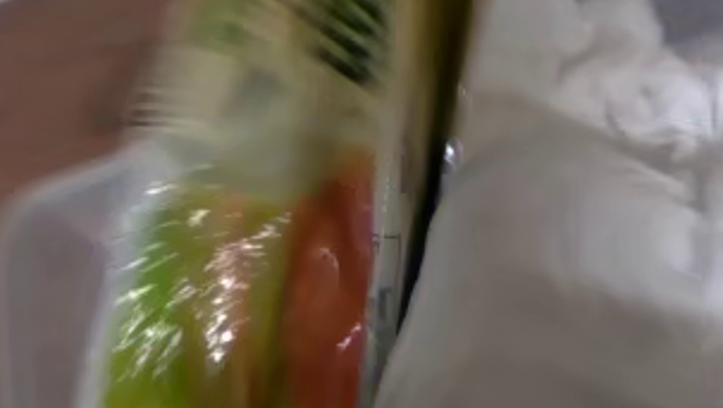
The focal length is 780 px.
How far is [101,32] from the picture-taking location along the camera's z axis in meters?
0.378

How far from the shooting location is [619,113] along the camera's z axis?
0.270 m

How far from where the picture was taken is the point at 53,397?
29.5 centimetres

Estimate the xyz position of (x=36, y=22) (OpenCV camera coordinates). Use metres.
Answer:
(-0.158, -0.088, 0.387)

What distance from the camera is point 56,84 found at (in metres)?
0.368

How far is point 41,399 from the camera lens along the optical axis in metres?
0.296

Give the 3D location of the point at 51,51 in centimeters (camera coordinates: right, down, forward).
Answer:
(-14.8, -7.3, 37.8)

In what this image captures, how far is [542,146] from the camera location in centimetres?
26.5

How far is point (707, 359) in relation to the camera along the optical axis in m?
0.247

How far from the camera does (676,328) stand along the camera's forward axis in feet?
0.821

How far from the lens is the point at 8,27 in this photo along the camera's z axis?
15.32 inches
